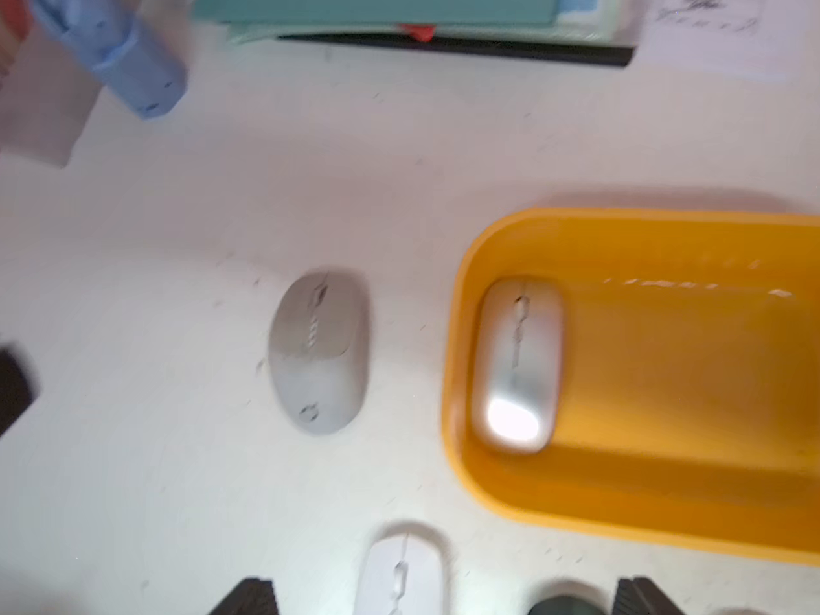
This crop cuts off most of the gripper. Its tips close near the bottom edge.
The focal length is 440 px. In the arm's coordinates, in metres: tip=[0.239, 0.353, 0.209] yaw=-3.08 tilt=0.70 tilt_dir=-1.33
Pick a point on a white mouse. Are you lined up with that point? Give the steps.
White mouse: pixel (399, 601)
Going straight down, the gripper lands at: (503, 509)
Error right in the picture: about -0.065 m
Error up in the picture: about -0.053 m
Picture right, in the arm's axes = (cos(yaw), sin(yaw)) = (cos(-3.08), sin(-3.08)) = (-0.998, -0.062)
Picture up, in the arm's axes = (-sin(yaw), cos(yaw)) = (0.062, -0.998)
Move = error right * picture right + error up * picture up = -0.065 * (-0.998, -0.062) + (-0.053) * (0.062, -0.998) = (0.062, 0.057) m
New position = tip + move = (0.239, 0.353) + (0.062, 0.057) = (0.301, 0.410) m
Distance to move = sqrt(0.062^2 + 0.057^2) = 0.084 m
Lined up (within 0.02 m)? 0.084 >= 0.02, so no
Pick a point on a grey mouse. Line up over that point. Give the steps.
Grey mouse: pixel (317, 339)
Going straight down, the gripper lands at: (503, 509)
Error right in the picture: about -0.123 m
Error up in the picture: about 0.103 m
Picture right, in the arm's axes = (cos(yaw), sin(yaw)) = (cos(-3.08), sin(-3.08)) = (-0.998, -0.062)
Picture up, in the arm's axes = (-sin(yaw), cos(yaw)) = (0.062, -0.998)
Move = error right * picture right + error up * picture up = -0.123 * (-0.998, -0.062) + 0.103 * (0.062, -0.998) = (0.129, -0.095) m
New position = tip + move = (0.239, 0.353) + (0.129, -0.095) = (0.368, 0.258) m
Distance to move = sqrt(0.129^2 + (-0.095)^2) = 0.160 m
Lined up before the move (within 0.02 m)? 0.160 >= 0.02, so no
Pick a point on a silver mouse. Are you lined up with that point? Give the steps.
Silver mouse: pixel (515, 391)
Going straight down, the gripper lands at: (503, 509)
Error right in the picture: about 0.009 m
Error up in the picture: about 0.071 m
Picture right, in the arm's axes = (cos(yaw), sin(yaw)) = (cos(-3.08), sin(-3.08)) = (-0.998, -0.062)
Picture up, in the arm's axes = (-sin(yaw), cos(yaw)) = (0.062, -0.998)
Move = error right * picture right + error up * picture up = 0.009 * (-0.998, -0.062) + 0.071 * (0.062, -0.998) = (-0.005, -0.071) m
New position = tip + move = (0.239, 0.353) + (-0.005, -0.071) = (0.234, 0.282) m
Distance to move = sqrt((-0.005)^2 + (-0.071)^2) = 0.071 m
Lined up (within 0.02 m)? 0.071 >= 0.02, so no
